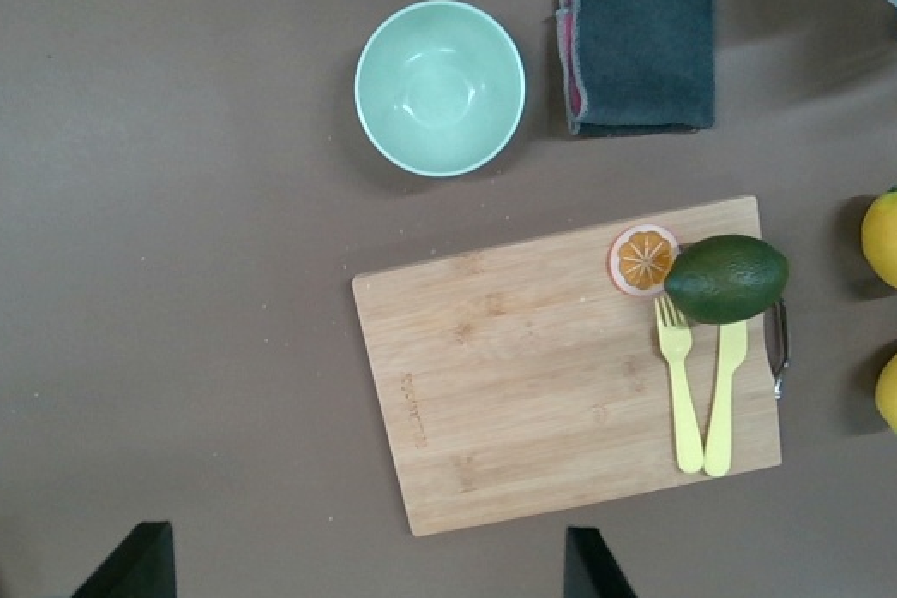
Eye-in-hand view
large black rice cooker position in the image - not visible
avocado pixel - (728, 278)
